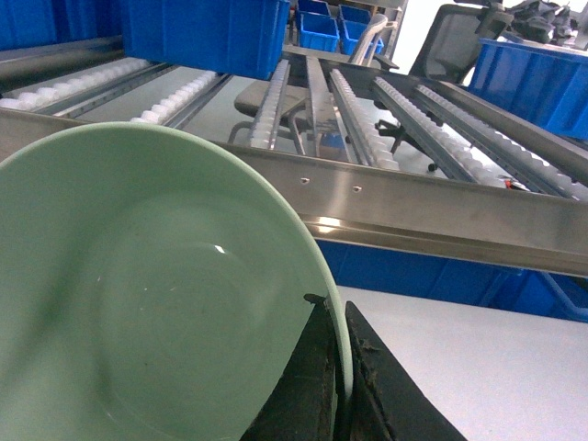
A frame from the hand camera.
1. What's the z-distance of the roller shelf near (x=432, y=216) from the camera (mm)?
432 millimetres
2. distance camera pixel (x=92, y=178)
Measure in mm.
102 millimetres
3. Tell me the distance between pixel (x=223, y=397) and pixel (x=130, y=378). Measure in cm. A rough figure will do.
4 centimetres
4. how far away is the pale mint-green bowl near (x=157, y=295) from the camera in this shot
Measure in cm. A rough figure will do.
13 centimetres
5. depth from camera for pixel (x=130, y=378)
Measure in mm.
133 millimetres
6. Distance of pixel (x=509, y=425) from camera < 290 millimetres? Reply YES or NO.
NO
